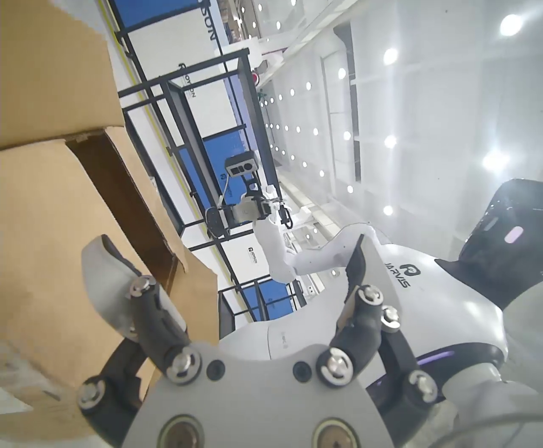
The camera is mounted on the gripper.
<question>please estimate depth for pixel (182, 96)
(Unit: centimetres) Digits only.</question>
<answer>100.4</answer>
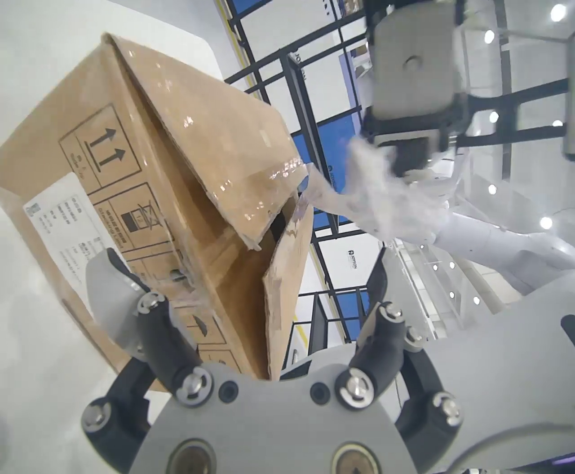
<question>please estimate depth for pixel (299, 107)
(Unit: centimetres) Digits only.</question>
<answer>78.4</answer>
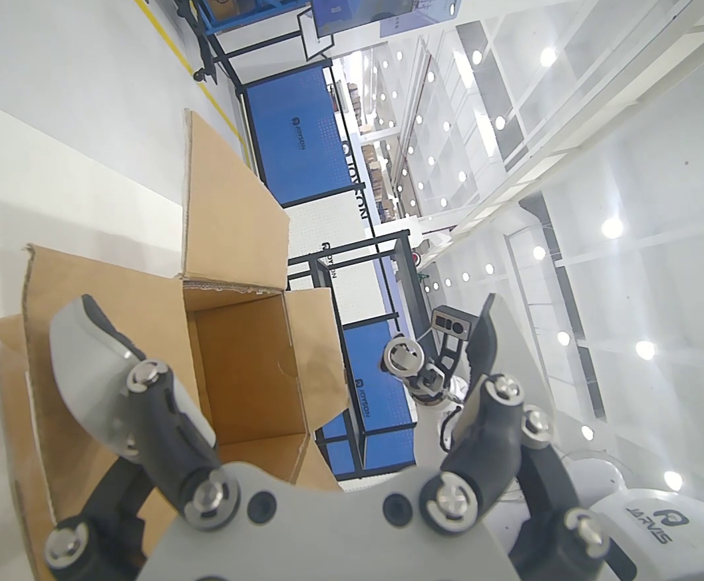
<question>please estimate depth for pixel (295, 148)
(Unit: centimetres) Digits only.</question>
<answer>325.2</answer>
